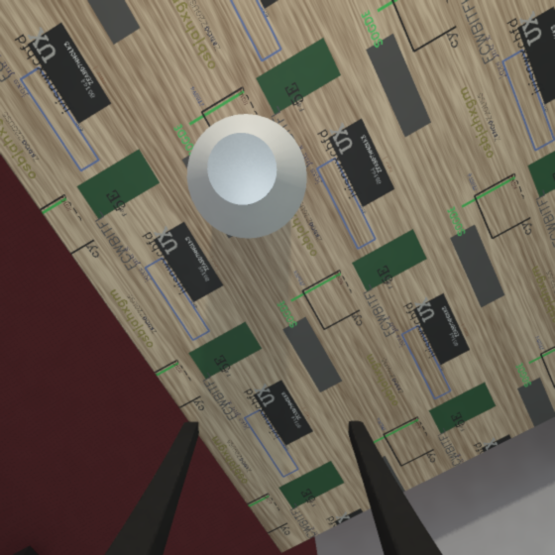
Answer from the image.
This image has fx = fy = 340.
depth from camera for the bottle seen at (247,175)
[A] 6 in
[B] 3 in
[A] 6 in
depth from camera for the spot at (213,476)
[A] 22 in
[B] 11 in
[C] 43 in
[D] 82 in
[C] 43 in
depth from camera for the spot at (374,243)
[A] 13 in
[B] 22 in
[A] 13 in
depth from camera for the spot at (458,196)
[A] 13 in
[B] 20 in
[C] 49 in
[D] 31 in
[A] 13 in
depth from camera for the spot at (189,448)
[A] 9 in
[B] 14 in
[C] 6 in
[D] 23 in
[C] 6 in
depth from camera for the spot at (27,117)
[A] 22 in
[B] 11 in
[B] 11 in
